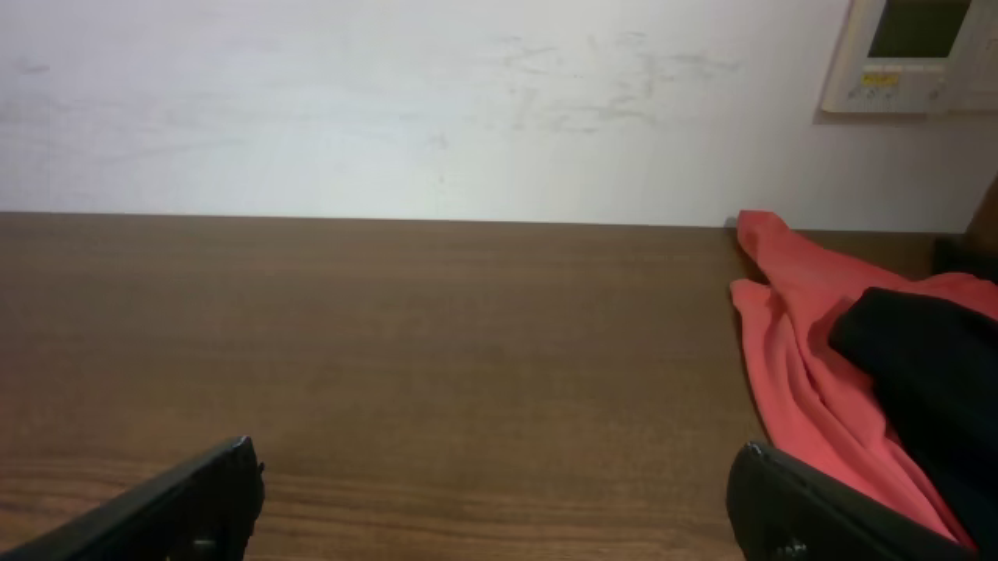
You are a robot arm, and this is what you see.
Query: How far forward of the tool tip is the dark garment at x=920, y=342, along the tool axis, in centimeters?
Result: 21.7
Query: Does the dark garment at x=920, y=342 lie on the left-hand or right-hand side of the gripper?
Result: right
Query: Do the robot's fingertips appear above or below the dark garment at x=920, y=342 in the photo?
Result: below
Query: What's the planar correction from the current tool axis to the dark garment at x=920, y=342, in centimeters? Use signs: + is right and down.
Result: [28.3, 10.6]
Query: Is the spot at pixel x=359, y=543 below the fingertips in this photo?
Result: yes
